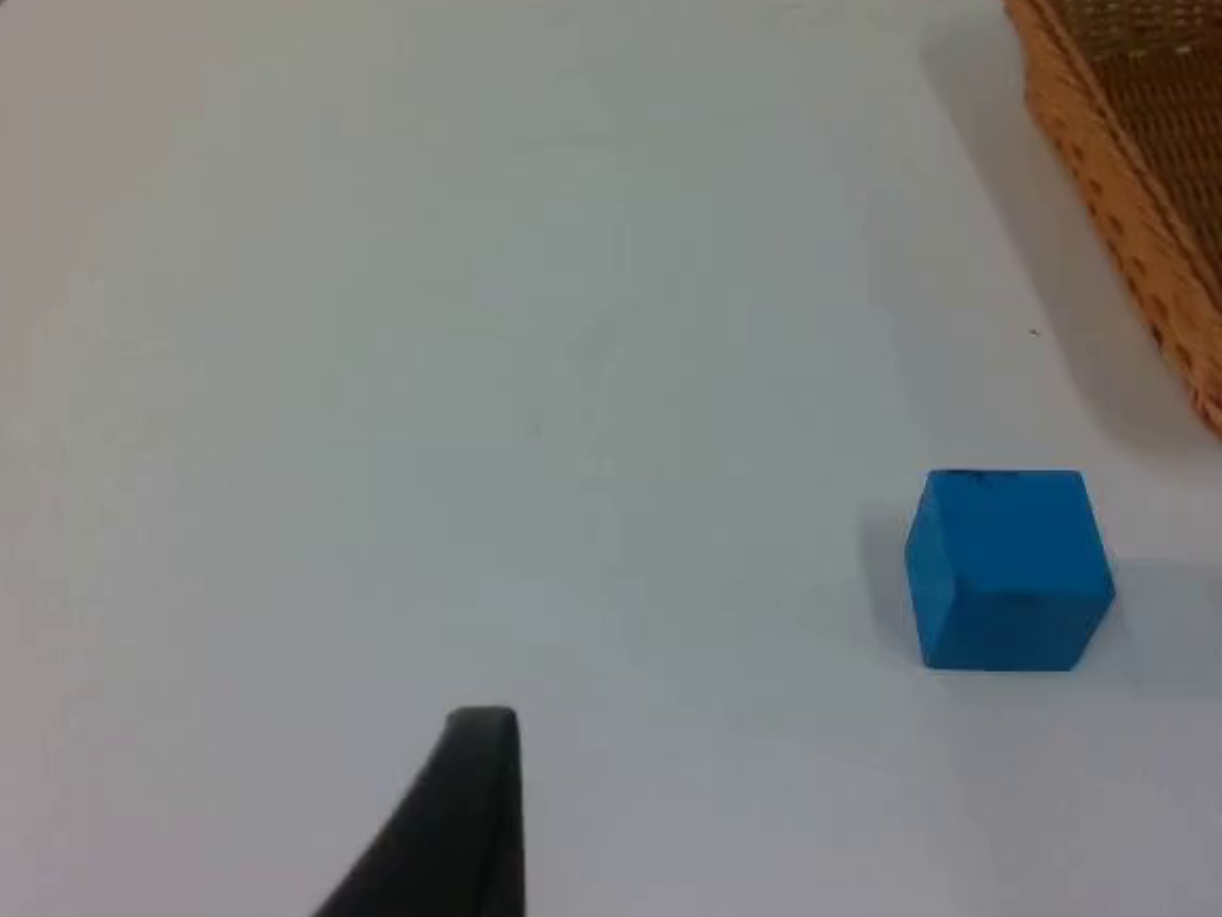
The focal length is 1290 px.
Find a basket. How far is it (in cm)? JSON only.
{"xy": [1117, 7], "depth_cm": 63.3}
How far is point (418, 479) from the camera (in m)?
0.504
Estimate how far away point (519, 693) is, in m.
0.443
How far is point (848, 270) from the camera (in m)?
0.573
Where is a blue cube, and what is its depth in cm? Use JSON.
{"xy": [1007, 568], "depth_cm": 40.8}
